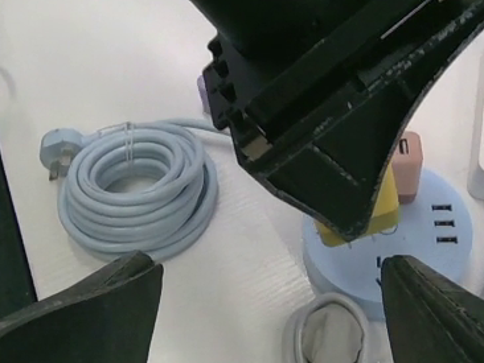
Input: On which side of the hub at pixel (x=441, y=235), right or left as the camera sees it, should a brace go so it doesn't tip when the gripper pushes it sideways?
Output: right
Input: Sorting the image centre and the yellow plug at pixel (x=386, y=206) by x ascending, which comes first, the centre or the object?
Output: the centre
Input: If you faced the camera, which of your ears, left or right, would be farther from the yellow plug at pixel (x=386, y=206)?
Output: right
